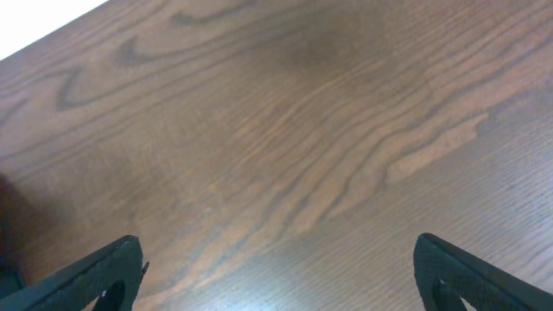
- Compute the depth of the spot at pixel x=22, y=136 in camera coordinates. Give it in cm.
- 32.6 cm.
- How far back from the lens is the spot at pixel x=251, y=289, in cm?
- 27.7 cm.
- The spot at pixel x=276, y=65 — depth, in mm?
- 307 mm.
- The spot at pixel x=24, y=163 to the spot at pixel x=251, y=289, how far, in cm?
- 29.6 cm.
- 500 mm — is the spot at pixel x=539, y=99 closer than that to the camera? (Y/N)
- Y.
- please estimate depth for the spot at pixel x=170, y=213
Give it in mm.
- 296 mm.
